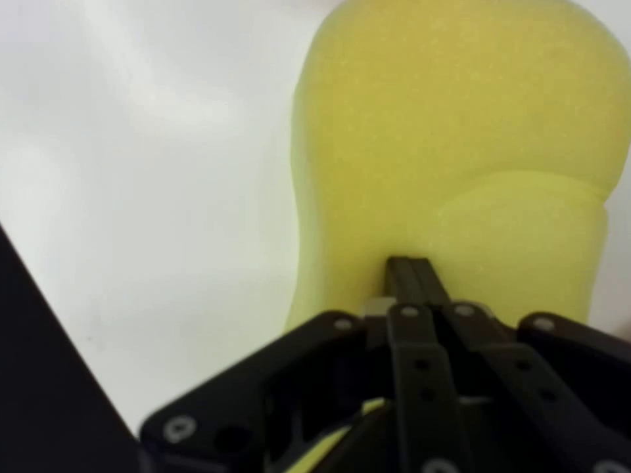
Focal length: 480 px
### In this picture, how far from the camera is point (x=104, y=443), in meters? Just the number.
0.523

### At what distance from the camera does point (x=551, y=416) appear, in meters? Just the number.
0.081

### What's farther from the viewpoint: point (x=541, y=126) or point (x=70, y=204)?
point (x=70, y=204)

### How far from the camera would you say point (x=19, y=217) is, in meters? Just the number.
0.217

